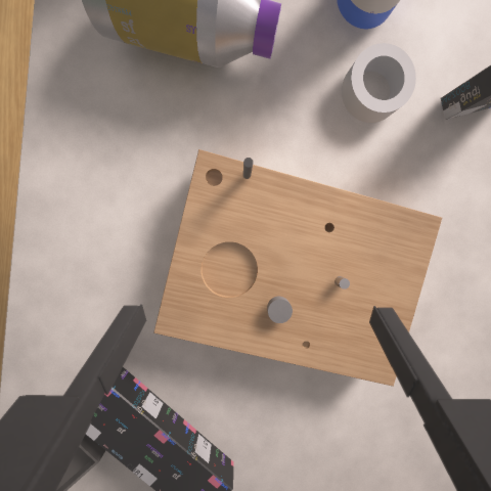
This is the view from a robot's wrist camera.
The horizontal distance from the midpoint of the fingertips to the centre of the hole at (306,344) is 5.9 centimeters.
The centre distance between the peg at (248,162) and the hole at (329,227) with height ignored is 6.8 centimeters.
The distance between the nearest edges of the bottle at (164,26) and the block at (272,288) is 6.2 centimeters.
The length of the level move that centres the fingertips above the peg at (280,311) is 2.5 centimeters.
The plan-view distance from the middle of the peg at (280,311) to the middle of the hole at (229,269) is 4.4 centimeters.
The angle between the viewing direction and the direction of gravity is 4 deg.
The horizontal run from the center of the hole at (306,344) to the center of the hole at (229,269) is 7.7 centimeters.
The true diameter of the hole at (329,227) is 0.7 centimeters.
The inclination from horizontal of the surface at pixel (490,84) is 90 deg.
